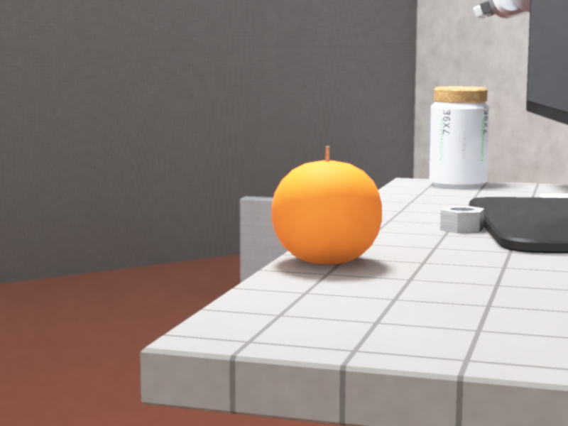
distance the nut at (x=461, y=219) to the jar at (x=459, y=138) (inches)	10
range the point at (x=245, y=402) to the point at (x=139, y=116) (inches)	150
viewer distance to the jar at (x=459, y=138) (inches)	42
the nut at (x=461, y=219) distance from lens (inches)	33
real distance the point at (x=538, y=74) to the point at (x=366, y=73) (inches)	151
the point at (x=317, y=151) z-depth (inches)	187
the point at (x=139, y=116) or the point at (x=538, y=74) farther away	point at (x=139, y=116)
